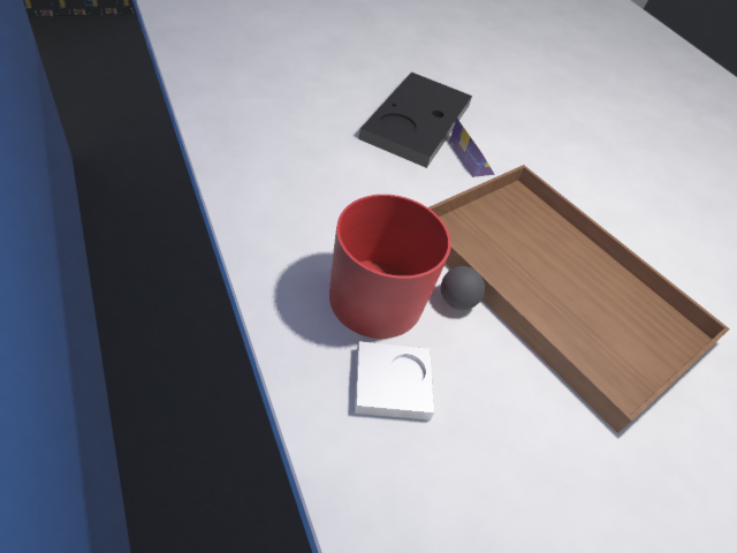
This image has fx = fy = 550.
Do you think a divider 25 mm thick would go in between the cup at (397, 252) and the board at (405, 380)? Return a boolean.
false

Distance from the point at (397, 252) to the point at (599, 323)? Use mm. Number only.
217

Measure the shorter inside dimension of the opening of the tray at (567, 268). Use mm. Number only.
171

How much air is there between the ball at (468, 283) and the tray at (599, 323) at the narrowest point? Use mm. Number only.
4

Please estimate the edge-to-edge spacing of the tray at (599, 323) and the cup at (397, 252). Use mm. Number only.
47

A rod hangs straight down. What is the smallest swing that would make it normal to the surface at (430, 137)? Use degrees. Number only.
0

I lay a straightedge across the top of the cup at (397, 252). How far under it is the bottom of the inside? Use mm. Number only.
86

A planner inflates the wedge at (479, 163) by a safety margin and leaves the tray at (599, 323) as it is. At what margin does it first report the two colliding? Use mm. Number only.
21

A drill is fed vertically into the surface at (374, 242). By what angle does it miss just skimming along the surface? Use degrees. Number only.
2

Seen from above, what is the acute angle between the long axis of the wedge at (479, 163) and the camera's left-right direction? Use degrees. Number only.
71

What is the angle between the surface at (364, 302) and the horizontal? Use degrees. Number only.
88

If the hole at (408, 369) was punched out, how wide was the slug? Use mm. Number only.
31

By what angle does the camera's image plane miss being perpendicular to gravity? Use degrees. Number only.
41

